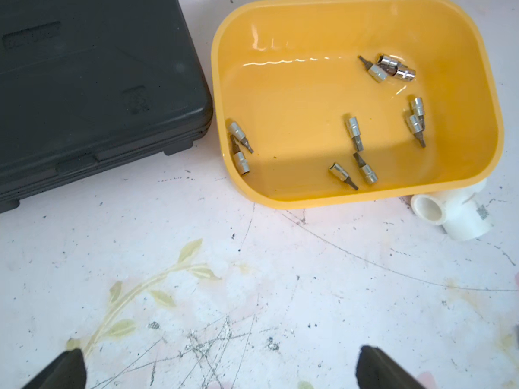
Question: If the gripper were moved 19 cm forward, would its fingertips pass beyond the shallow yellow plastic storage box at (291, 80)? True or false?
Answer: false

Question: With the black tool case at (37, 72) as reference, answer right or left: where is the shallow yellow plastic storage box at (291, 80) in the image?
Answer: right

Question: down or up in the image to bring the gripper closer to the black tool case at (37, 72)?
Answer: up

